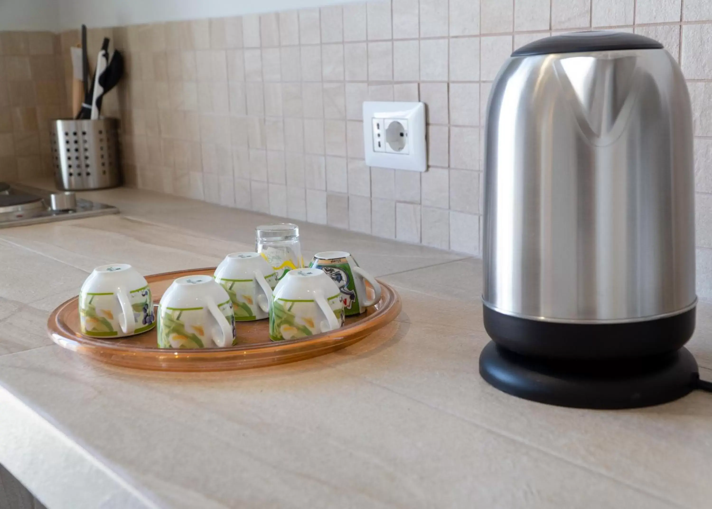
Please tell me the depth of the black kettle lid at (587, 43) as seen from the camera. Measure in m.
Its depth is about 0.899 metres.
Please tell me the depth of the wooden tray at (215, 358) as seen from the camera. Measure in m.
Its depth is about 1.031 metres.
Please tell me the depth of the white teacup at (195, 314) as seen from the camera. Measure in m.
Its depth is about 1.038 metres.
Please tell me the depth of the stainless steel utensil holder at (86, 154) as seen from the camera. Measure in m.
Its depth is about 2.236 metres.
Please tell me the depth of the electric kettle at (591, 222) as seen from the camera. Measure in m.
Its depth is about 0.898 metres.
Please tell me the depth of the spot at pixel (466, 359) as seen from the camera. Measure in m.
Its depth is about 1.045 metres.
